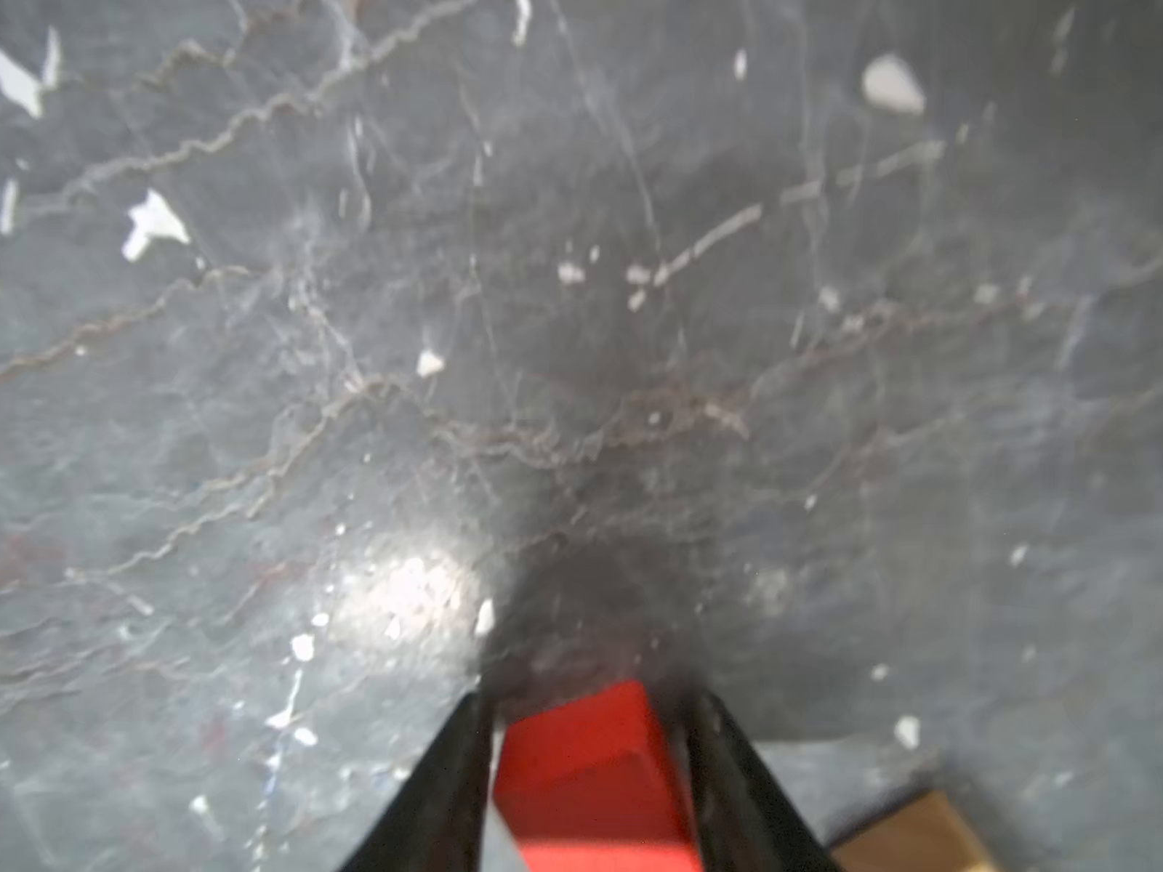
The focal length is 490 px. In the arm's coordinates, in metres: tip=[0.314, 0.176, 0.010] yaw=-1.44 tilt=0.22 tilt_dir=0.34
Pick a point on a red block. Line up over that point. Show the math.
Red block: at (588, 794)
Going straight down, the gripper lands at: (605, 715)
Error right in the picture: about -0.002 m
Error up in the picture: about -0.003 m
Picture right, in the arm's axes = (cos(yaw), sin(yaw)) = (cos(-1.44), sin(-1.44)) = (0.130, -0.991)
Picture up, in the arm's axes = (-sin(yaw), cos(yaw)) = (0.991, 0.130)
Move = error right * picture right + error up * picture up = -0.002 * (0.130, -0.991) + (-0.003) * (0.991, 0.130) = (-0.003, 0.002) m
Goal = tip + move = (0.314, 0.176) + (-0.003, 0.002) = (0.311, 0.178) m
Length of the move = sqrt((-0.003)^2 + 0.002^2) = 0.004 m
Lined up to begin with (within 0.02 m)? 0.004 < 0.02, so yes
